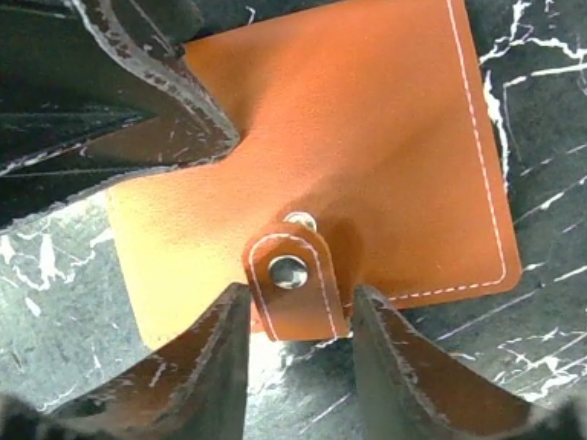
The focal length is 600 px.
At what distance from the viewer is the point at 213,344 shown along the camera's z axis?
0.339 feet

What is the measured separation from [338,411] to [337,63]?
0.10 m

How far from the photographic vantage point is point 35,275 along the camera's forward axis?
190mm

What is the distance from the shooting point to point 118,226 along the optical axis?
0.554ft

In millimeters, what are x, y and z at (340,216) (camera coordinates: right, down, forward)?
(12, -1, 152)

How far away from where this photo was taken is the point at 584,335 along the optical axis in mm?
158

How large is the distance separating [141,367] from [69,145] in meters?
0.04

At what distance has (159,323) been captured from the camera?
0.554ft

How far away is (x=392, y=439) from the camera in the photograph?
7.8cm

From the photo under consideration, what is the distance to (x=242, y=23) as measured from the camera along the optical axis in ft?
0.56

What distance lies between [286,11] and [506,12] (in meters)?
0.06

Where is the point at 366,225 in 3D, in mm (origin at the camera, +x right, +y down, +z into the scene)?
(18, 1, 151)

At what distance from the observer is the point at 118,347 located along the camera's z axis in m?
0.19

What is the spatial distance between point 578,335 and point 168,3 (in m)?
0.14

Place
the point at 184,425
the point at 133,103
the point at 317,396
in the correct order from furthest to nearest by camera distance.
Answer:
1. the point at 317,396
2. the point at 133,103
3. the point at 184,425

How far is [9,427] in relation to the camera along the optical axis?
0.04 m

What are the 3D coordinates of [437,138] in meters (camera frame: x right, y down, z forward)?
(0.035, -0.020, 0.145)

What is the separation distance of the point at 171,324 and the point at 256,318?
0.081ft

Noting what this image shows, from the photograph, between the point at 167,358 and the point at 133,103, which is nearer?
the point at 167,358

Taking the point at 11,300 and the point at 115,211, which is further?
the point at 11,300

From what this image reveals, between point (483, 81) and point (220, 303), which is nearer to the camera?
point (220, 303)

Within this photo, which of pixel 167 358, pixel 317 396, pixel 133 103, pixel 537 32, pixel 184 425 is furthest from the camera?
pixel 317 396

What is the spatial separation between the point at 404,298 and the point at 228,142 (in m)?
0.06
